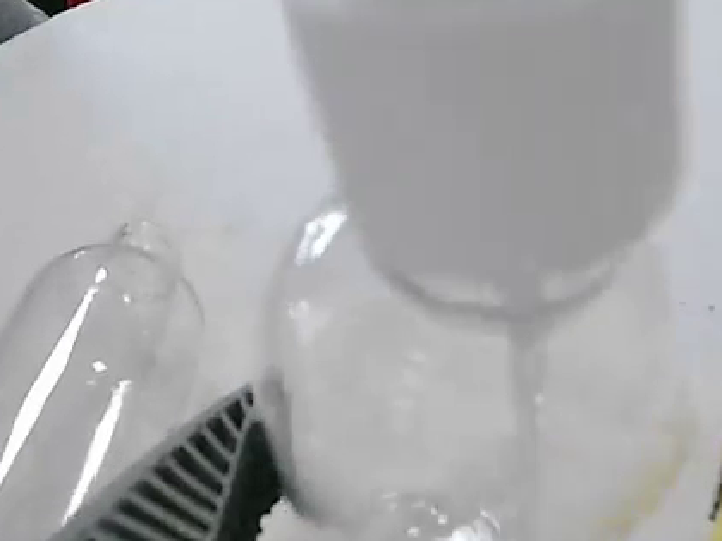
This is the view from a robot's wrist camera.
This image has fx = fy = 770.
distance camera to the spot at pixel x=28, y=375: 0.199 m
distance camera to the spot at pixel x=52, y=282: 0.227 m
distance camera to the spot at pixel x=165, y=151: 0.280 m
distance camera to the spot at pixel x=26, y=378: 0.198 m
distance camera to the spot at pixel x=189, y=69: 0.332 m
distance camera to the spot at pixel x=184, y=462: 0.098 m
